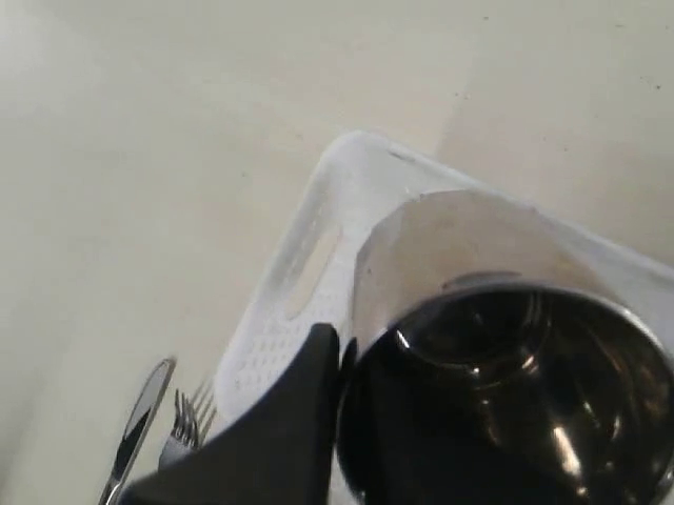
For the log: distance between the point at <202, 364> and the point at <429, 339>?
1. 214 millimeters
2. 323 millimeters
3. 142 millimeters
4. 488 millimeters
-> 1
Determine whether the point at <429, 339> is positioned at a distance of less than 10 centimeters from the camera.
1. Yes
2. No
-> 2
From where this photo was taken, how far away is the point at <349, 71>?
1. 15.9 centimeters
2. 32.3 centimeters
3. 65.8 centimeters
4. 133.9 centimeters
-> 2
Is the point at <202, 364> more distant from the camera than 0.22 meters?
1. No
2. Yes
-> 2
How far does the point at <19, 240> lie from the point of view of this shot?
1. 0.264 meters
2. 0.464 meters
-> 2
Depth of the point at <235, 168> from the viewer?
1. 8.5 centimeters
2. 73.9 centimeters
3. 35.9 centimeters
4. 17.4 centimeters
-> 3
